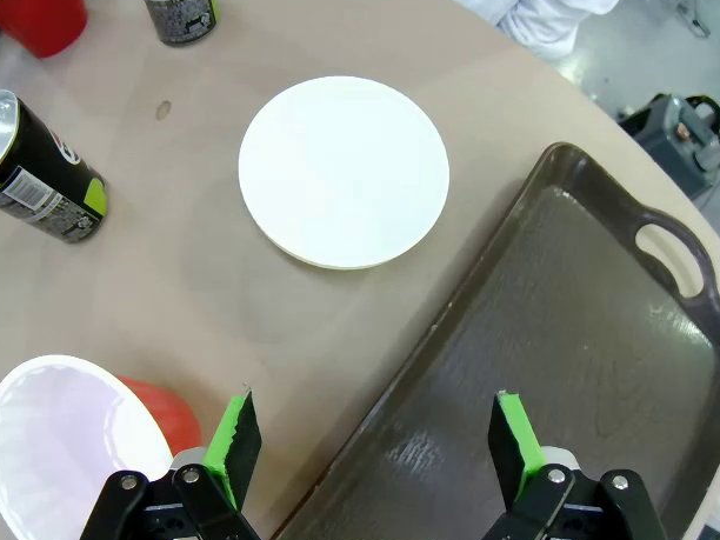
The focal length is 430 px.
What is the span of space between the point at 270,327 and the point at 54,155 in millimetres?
159

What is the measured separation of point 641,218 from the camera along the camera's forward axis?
27.3cm

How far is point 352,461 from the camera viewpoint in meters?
0.228

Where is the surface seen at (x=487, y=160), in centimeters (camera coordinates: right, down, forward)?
(9.0, -7.8, 28.8)

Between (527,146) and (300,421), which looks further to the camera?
(527,146)

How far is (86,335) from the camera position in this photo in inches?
9.21

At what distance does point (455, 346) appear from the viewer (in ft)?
0.839

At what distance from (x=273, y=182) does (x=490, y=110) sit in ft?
0.595

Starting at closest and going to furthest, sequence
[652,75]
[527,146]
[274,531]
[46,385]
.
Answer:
[46,385], [274,531], [527,146], [652,75]

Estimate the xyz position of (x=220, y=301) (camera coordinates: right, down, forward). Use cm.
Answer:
(-8.4, 1.9, 24.9)

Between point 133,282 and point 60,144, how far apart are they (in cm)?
9.8

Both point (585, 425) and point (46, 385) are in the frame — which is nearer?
point (46, 385)

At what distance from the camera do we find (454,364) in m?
0.253

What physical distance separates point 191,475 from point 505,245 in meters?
0.237

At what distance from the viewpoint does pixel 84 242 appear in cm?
24.5

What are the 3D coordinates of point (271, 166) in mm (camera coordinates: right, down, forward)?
(-47, -54, 217)

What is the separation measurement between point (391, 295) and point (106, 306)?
182 millimetres

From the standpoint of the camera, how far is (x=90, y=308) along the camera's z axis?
0.238m

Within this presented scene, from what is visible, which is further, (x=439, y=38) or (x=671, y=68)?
(x=671, y=68)

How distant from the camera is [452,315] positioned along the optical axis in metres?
0.251

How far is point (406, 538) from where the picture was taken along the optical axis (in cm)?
22.8

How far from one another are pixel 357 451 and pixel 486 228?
0.165 m

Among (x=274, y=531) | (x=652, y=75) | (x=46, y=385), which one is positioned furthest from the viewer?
(x=652, y=75)
